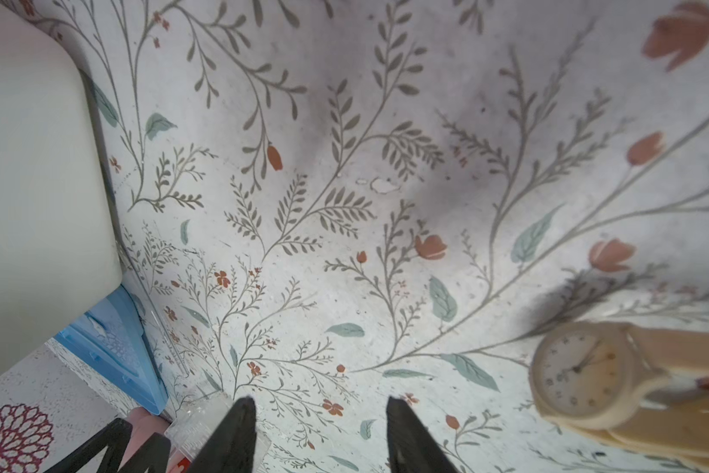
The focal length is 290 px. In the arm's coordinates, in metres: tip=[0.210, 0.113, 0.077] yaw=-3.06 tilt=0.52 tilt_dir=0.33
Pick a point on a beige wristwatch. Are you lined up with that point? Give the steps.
Beige wristwatch: pixel (600, 364)
Where the gripper would land: (384, 289)
Offset right in the image ~ 0.076 m
Offset up in the image ~ 0.016 m (measured parallel to the ground, though from here the point appears below the landing spot)
Image right, in the arm's axes = (cos(yaw), sin(yaw)) = (cos(-3.06), sin(-3.06)) = (-0.997, -0.082)
Image up, in the arm's axes = (-sin(yaw), cos(yaw)) = (0.082, -0.997)
Move = offset right * image right + offset up * image up = 0.076 * (-0.997, -0.082) + 0.016 * (0.082, -0.997) = (-0.074, -0.022) m
Goal = tip + move = (0.210, 0.113) + (-0.074, -0.022) = (0.136, 0.091) m
Length of the move = sqrt((-0.074)**2 + (-0.022)**2) = 0.077 m
Lined up (within 0.02 m)? 0.077 >= 0.02, so no
